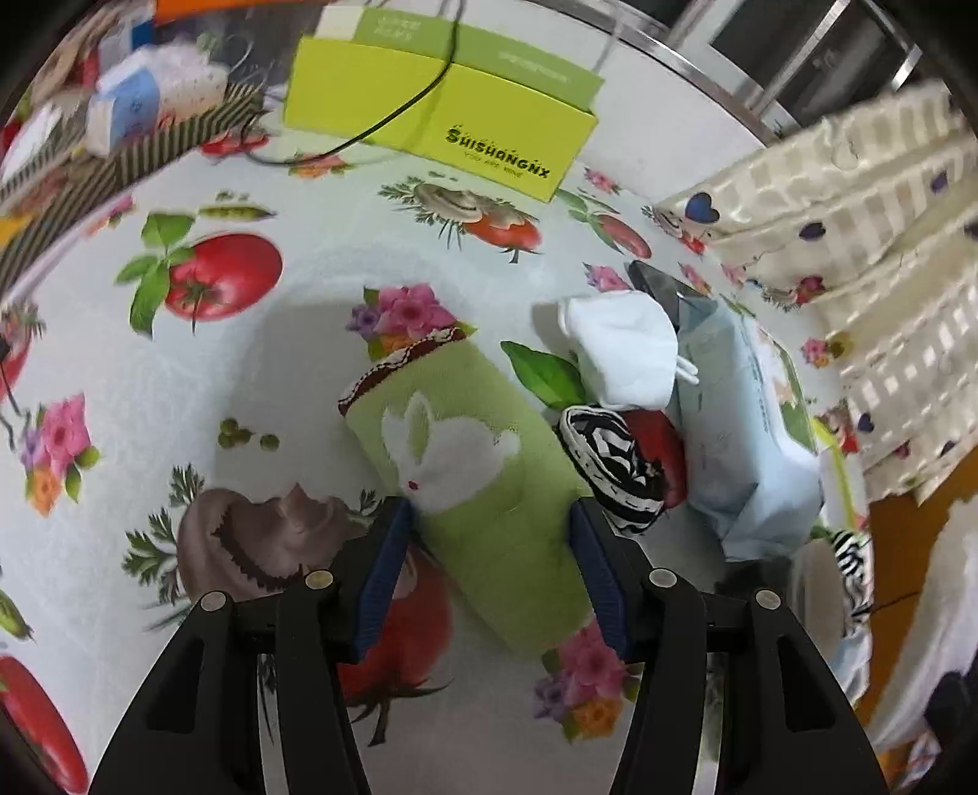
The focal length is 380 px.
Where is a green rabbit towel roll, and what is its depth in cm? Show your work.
Position in the image: (450, 434)
Edges: (422, 535), (559, 442)
Apparent size = sqrt((559 - 422)^2 + (535 - 442)^2) = 166 px
Actual size ≈ 5.5 cm
Depth = focal length * actual size / apparent size = 380 * 5.5 / 166 = 12.6 cm
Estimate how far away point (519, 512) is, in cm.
11.3
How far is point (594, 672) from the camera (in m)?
0.120
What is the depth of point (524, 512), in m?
0.113
